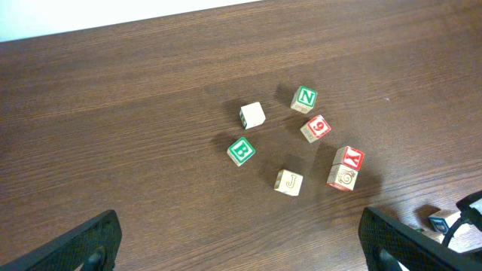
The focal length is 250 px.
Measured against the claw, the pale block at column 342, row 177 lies right.
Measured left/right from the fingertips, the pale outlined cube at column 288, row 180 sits 2.7 inches right.
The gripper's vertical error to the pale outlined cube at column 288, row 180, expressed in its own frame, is 5.7 inches down.
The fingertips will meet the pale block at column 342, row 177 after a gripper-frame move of 6.0 inches right, 5.8 inches down and 9.2 inches forward.
